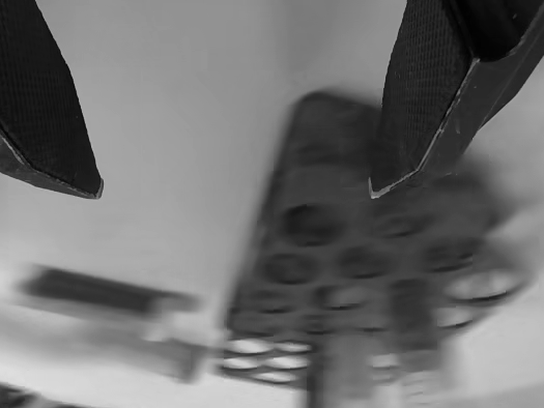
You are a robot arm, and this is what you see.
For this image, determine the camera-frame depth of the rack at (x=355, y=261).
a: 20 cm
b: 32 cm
a

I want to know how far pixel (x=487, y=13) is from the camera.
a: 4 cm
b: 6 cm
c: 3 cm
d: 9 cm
b

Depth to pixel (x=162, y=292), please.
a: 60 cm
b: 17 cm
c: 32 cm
c

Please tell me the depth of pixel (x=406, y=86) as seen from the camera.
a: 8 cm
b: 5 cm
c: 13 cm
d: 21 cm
a

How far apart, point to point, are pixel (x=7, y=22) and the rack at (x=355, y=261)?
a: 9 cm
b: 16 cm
b

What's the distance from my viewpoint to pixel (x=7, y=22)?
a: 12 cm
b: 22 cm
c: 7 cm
c

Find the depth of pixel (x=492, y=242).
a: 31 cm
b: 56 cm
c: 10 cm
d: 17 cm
d

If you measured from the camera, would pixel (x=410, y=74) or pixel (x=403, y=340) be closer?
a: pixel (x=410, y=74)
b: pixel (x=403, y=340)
a

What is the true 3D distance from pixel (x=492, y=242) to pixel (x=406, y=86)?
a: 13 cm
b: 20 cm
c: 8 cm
a

